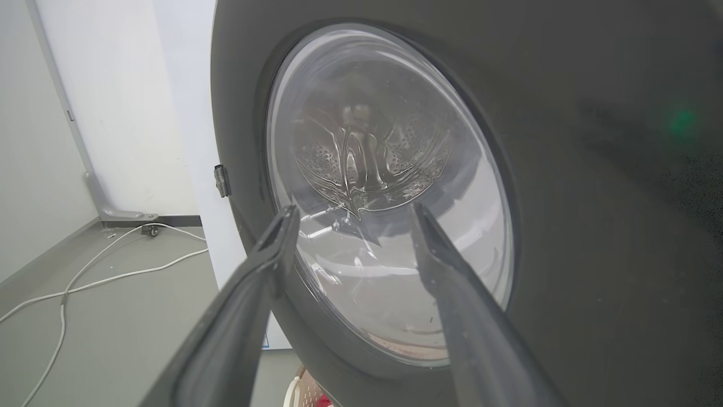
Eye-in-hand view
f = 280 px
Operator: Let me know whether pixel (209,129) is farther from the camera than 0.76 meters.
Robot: no
